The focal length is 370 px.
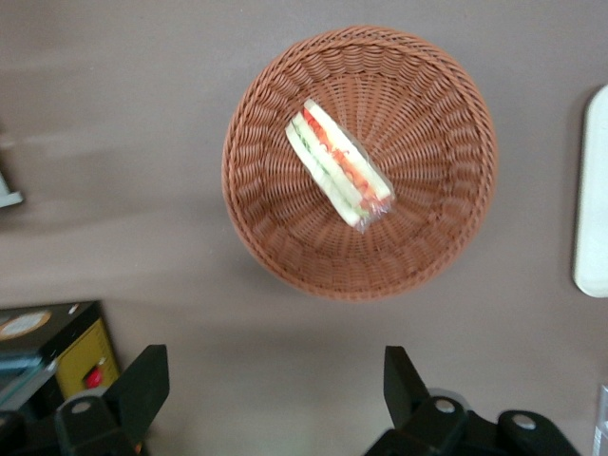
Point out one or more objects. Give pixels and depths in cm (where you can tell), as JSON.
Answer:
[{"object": "round reddish-brown basket", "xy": [427, 124], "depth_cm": 41.3}, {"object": "cream tray", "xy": [594, 190]}, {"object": "red button", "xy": [93, 381], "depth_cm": 47.9}, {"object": "sandwich", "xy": [337, 163], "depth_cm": 35.2}]

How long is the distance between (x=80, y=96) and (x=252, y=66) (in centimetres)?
20.8

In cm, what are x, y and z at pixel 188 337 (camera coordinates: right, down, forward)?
(-16.9, 15.0, 52.7)

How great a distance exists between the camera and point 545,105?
1.379ft

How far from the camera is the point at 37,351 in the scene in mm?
400

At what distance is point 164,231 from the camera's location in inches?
18.89

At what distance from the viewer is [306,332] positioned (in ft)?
1.70

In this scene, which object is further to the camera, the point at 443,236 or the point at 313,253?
the point at 313,253

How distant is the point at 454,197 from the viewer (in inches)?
16.72

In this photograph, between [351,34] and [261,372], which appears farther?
[261,372]

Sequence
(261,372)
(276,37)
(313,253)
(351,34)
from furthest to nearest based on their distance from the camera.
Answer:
(261,372)
(313,253)
(276,37)
(351,34)

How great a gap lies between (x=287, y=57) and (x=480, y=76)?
0.22 m

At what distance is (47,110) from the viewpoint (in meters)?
0.44

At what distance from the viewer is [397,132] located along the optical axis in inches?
16.29

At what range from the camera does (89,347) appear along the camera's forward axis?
479 mm

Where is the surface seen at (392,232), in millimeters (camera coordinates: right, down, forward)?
(106, -1, 455)

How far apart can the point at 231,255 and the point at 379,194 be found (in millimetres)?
238

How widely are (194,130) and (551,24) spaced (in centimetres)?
41.4
